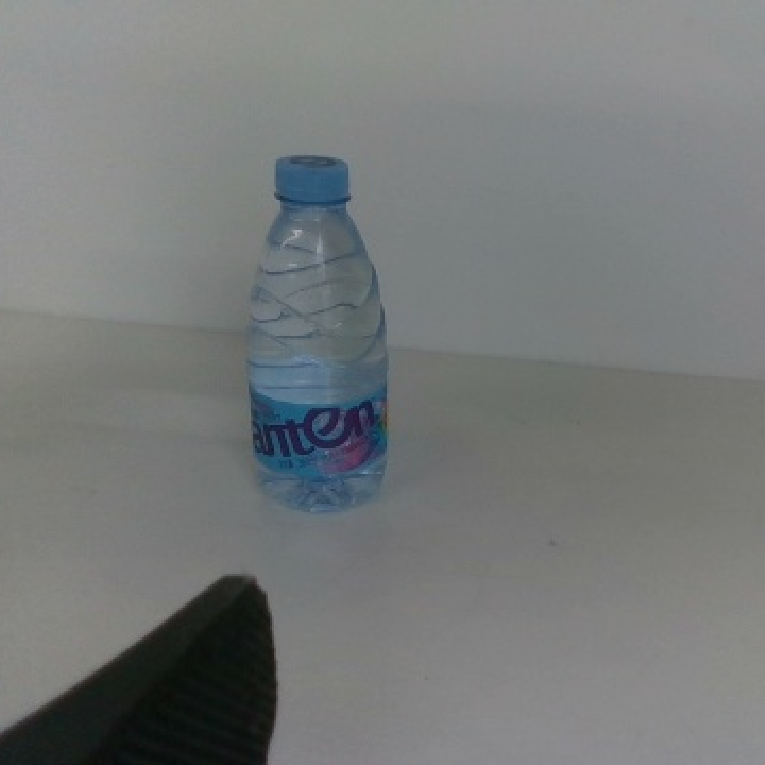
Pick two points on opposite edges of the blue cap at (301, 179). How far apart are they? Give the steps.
Actual span ≈ 3.1 cm
Edges: (277, 179), (347, 179)
Span in the image = 347 - 277 = 70 px
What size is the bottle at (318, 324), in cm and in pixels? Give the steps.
Actual span ≈ 17.1 cm
Edges: (318, 158), (318, 511)
Span in the image = 511 - 158 = 353 px
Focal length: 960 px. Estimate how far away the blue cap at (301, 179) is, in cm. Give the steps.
Depth = focal length · actual span / span in the image = 960 · 3.1 / 70 = 42.5 cm
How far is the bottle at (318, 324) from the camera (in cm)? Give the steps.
Depth = focal length · actual span / span in the image = 960 · 17.1 / 353 = 46.5 cm
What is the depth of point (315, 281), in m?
0.44
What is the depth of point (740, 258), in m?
0.63
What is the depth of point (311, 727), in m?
0.35
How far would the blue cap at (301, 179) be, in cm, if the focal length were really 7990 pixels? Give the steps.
Depth = focal length · actual span / span in the image = 7990 · 3.1 / 70 = 353.8 cm
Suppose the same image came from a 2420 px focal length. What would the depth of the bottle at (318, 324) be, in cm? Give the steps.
Depth = focal length · actual span / span in the image = 2420 · 17.1 / 353 = 117.2 cm
